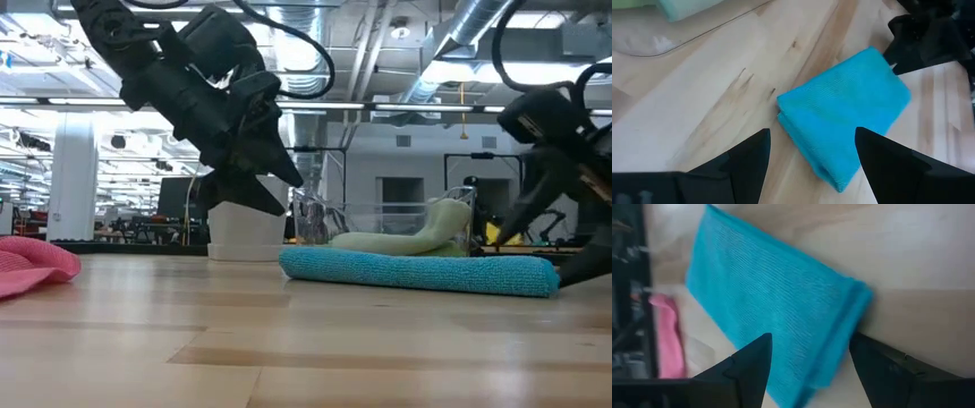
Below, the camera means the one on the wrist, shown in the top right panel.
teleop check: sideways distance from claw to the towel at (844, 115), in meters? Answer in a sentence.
Taken left-right from the claw, the towel at (844, 115) is located 0.043 m to the right.

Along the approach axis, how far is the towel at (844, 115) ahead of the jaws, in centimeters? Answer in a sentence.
The forward offset of the towel at (844, 115) from the gripper's fingertips along the gripper's axis is 8.6 cm.

